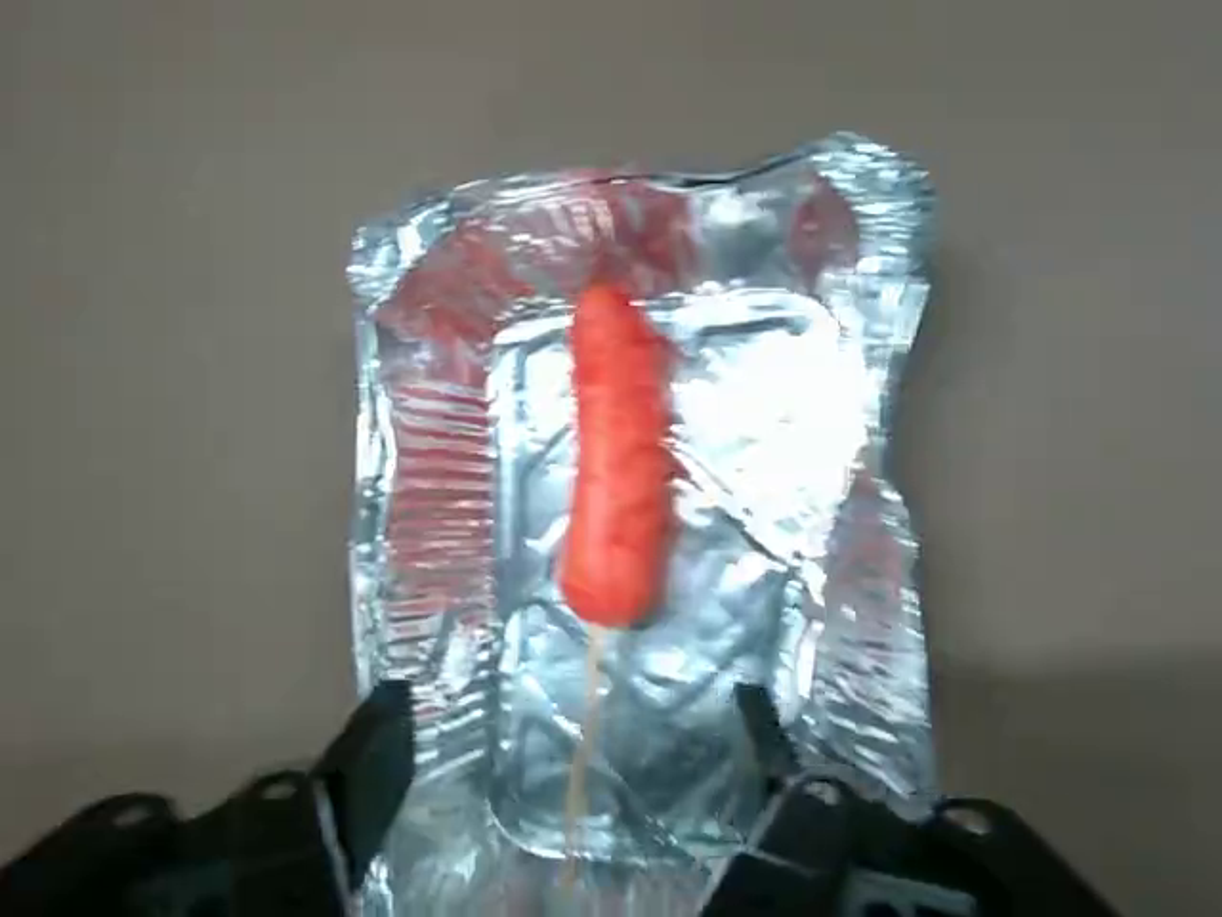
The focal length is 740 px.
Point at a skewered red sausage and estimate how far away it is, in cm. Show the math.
Location: (621, 461)
Edges: (611, 627), (627, 293)
Apparent span = √((627 − 611)² + (627 − 293)²) = 334 px
Real span ≈ 10.0 cm
Depth = focal length × real span / apparent span = 740 × 10.0 / 334 = 22.2 cm
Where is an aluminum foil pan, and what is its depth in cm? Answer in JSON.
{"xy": [443, 518], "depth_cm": 22.1}
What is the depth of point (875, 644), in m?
0.183
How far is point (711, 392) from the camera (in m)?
0.220
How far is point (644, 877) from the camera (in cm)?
21.2
